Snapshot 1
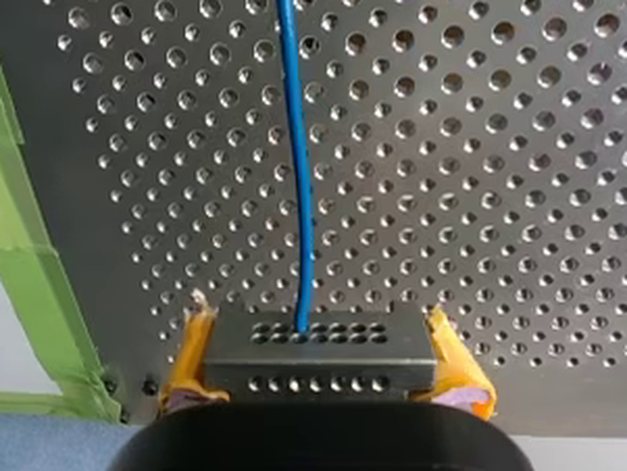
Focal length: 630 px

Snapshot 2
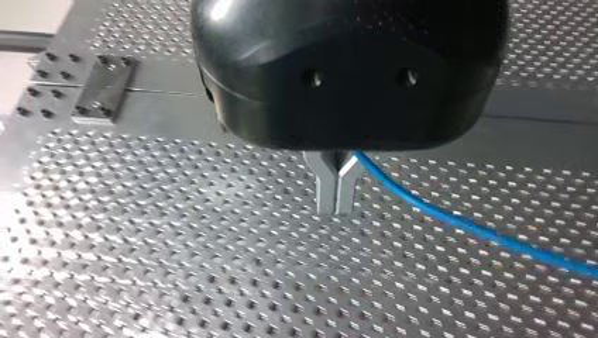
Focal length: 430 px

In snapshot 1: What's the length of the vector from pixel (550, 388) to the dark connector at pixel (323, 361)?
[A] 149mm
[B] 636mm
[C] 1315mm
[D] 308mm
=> [D]
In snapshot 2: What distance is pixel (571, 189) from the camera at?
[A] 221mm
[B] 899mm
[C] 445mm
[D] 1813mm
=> [C]
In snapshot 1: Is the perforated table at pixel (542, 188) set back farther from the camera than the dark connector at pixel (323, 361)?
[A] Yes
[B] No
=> [A]
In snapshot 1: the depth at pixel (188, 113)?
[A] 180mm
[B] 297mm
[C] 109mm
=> [B]
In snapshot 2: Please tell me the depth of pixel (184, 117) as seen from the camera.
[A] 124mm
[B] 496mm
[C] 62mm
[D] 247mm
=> [B]
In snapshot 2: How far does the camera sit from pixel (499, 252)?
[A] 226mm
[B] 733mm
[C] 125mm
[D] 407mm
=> [D]
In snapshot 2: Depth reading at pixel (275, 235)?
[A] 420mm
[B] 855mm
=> [A]
